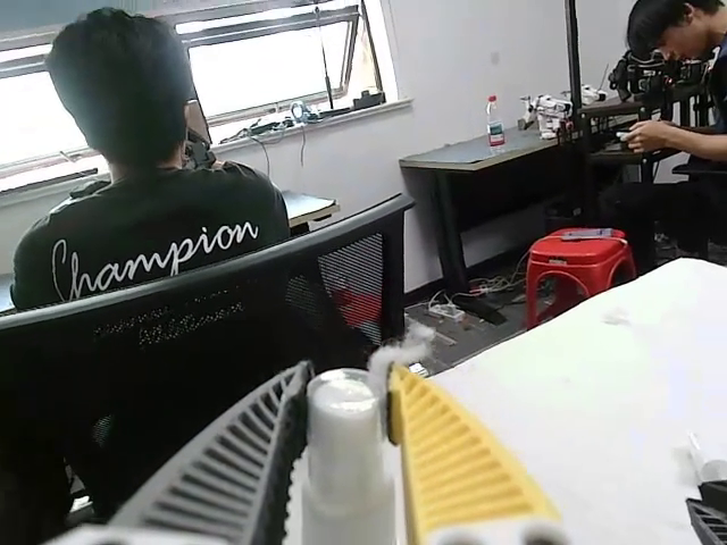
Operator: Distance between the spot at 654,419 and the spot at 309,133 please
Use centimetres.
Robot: I'd say 205.0 centimetres.
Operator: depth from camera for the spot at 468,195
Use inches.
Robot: It's about 95.8 inches away.
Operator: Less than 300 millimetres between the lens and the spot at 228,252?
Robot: no
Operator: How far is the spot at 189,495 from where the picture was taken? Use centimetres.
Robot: Somewhere near 8.3 centimetres.
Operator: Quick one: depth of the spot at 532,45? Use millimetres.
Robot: Roughly 2579 millimetres from the viewpoint.
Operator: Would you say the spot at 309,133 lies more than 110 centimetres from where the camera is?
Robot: yes
